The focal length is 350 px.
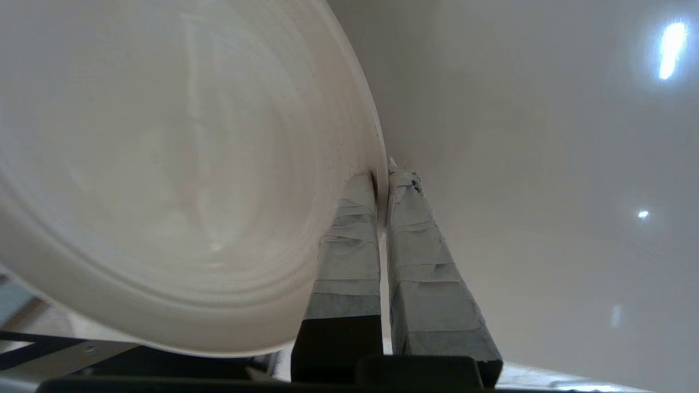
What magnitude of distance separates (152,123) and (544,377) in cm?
27.0

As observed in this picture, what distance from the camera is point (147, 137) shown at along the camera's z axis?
191 millimetres

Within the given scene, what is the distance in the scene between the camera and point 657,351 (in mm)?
186

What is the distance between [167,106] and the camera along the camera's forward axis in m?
0.182

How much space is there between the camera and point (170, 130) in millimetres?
186

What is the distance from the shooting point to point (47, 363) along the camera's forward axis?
0.387 meters

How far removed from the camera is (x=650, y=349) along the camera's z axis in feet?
0.605

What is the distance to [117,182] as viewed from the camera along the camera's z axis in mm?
198

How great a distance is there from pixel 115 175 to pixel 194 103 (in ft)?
0.219

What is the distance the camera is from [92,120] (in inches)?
7.40

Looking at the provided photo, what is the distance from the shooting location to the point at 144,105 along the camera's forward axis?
18.5 centimetres

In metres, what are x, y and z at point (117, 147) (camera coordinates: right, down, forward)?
(-0.130, -0.028, 0.195)

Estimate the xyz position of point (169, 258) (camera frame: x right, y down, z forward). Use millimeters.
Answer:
(-105, 35, 202)

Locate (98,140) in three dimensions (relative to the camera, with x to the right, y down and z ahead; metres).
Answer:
(-0.140, -0.032, 0.193)
